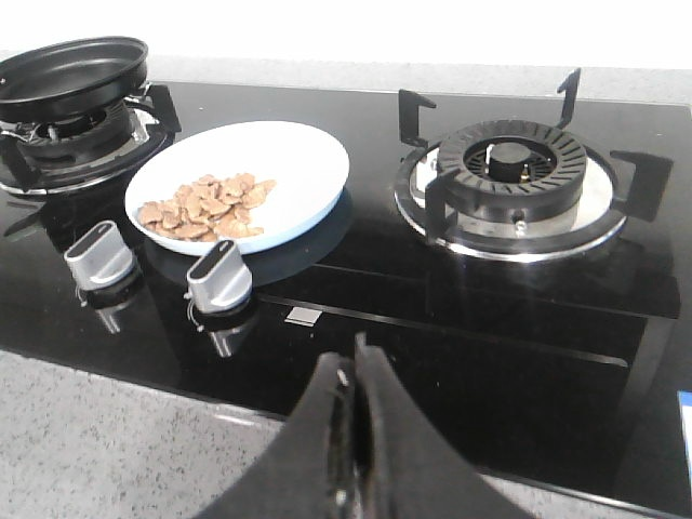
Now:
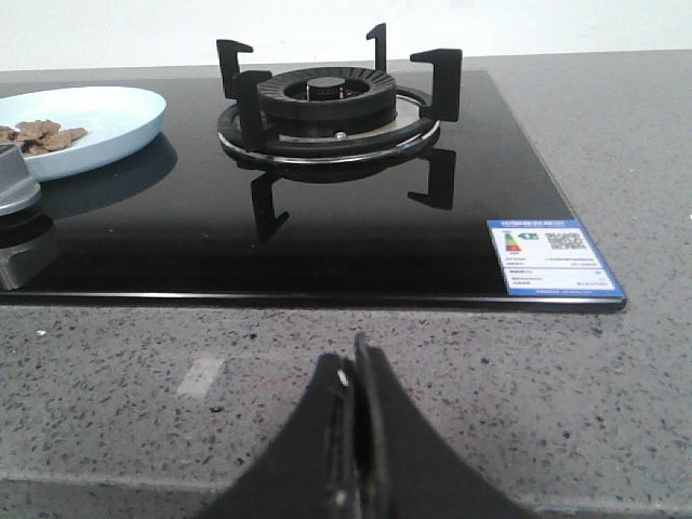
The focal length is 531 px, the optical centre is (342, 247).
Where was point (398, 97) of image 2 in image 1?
[584, 158]
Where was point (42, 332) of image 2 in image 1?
hidden
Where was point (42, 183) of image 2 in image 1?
[247, 256]
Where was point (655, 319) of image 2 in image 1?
out of view
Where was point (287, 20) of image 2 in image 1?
[463, 19]
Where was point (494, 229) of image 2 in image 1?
[685, 407]
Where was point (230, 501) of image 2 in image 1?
on the gripper
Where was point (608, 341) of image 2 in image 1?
out of view
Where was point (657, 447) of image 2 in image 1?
out of view
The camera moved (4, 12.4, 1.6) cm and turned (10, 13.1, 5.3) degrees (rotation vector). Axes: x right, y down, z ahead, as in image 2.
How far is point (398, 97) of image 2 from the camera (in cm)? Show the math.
In image 1: (584, 158)
Lens distortion: small
With the camera's turn undone = (584, 158) rotated by (-10, -13.1, -5.3) degrees = (442, 240)
Parallax in y = 240 - 97 = 143 px
Pixels from centre = 240 - 247 = -7 px
Depth = (focal length * move down - pixels from centre * move ahead) / parallax = (531 * 12.4 - (-7) * 1.6) / 143 = (6584.4 - (-11.2)) / 143 = 6595.6 / 143 = 46.1 cm
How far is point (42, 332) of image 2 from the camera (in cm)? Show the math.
In image 1: hidden, so can't triangulate
Estimated depth: about 22.7 cm
